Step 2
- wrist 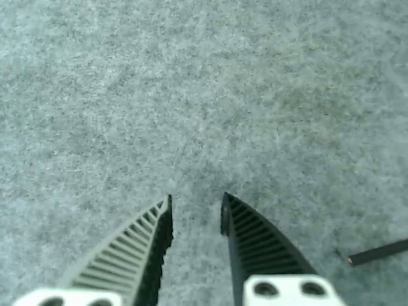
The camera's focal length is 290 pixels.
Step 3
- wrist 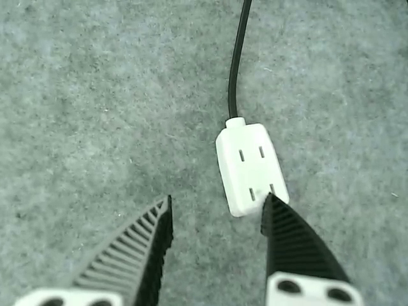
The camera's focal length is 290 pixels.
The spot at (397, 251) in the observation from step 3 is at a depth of 18.5 cm.
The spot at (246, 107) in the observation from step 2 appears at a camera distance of 17.2 cm.
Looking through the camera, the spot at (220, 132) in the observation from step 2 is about 16.9 cm away.
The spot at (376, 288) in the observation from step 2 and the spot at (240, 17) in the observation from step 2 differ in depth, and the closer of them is the spot at (376, 288) in the observation from step 2.
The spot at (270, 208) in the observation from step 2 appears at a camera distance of 16.3 cm.
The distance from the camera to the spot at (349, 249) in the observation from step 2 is 16.0 cm.
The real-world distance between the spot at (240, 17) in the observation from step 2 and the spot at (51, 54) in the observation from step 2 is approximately 11.9 cm.
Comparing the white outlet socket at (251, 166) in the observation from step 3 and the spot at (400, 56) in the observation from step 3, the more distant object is the spot at (400, 56) in the observation from step 3.
